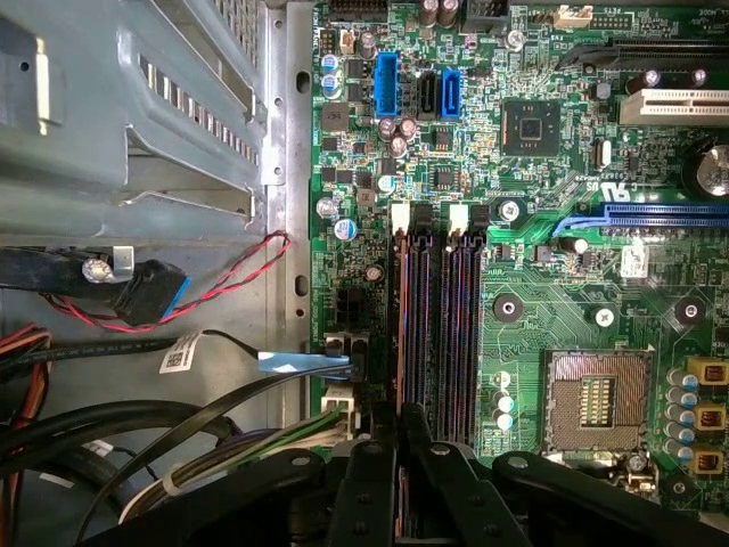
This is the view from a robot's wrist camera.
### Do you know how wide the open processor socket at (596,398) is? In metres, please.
~0.041 m

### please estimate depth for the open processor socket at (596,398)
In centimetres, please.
~18.4 cm

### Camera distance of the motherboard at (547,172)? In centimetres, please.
~17.8 cm

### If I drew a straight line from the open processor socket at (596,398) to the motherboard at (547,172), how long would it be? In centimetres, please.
~9.4 cm

